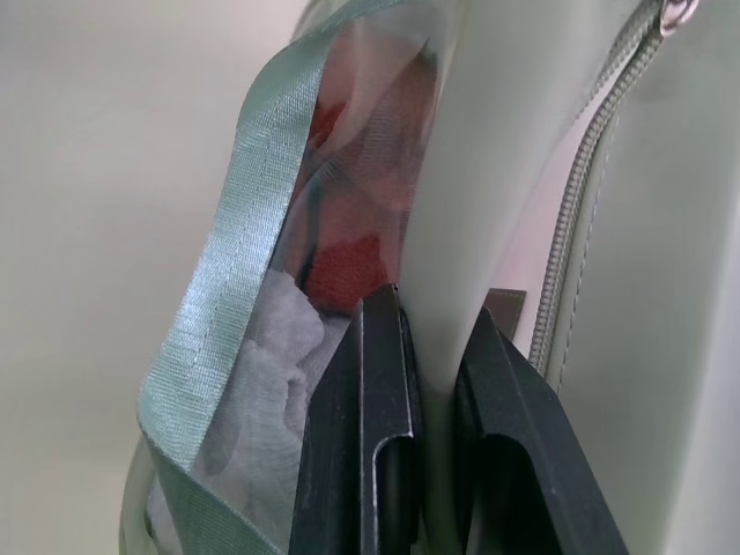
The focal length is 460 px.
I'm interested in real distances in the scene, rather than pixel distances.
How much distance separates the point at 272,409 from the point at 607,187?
0.291 ft

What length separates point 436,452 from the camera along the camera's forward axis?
0.068 metres

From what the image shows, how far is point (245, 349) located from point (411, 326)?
0.197 ft

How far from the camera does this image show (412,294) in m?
0.065

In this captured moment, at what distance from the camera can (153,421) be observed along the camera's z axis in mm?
97

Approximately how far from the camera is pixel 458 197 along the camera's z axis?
6.2 cm

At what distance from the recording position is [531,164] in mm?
62

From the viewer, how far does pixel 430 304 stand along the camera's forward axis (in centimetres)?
6.4

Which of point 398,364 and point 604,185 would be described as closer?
point 398,364

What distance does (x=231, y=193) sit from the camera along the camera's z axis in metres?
0.116

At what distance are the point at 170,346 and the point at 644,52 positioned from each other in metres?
0.115

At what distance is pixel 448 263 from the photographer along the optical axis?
0.062 metres

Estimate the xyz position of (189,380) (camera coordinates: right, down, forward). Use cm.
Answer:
(-3.9, 2.3, 10.0)

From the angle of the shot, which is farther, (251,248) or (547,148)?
(251,248)

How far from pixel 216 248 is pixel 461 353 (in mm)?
69

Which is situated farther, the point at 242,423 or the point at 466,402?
the point at 242,423

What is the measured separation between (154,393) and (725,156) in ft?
0.409

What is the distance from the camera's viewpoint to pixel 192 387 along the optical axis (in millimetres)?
100

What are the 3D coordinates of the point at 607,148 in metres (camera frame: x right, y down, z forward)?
(0.050, -0.027, 0.093)

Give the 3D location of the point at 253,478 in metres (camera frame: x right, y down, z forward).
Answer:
(-0.025, 0.046, 0.104)
